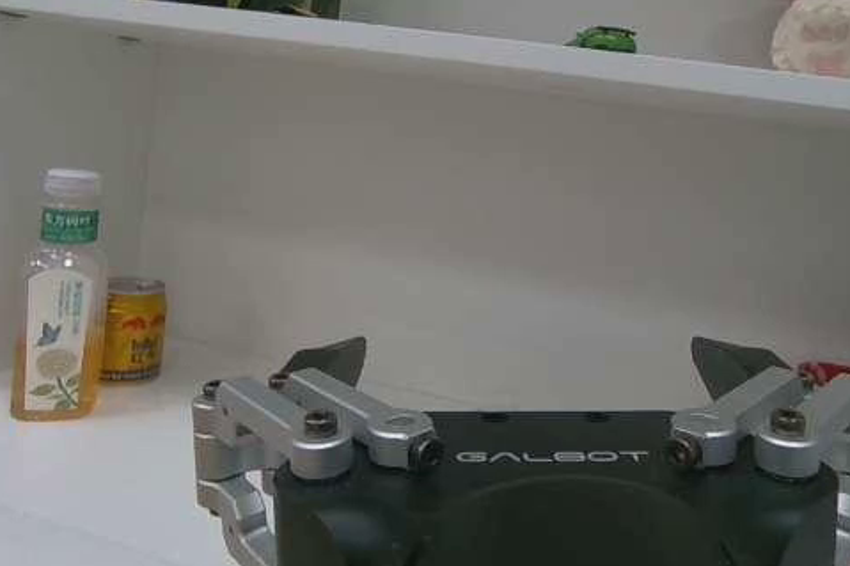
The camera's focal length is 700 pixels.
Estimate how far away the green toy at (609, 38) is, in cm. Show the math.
True span ≈ 4.3 cm
Opposite edges: (576, 36), (636, 41)
Span in pixels = sqrt((636 - 576)^2 + (41 - 36)^2) = 60 px
Distance from the camera = focal length * true span / span in pixels = 700 * 4.3 / 60 = 50.2 cm
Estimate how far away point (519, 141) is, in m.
0.69
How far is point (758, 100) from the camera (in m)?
0.43
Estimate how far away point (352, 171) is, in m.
0.74
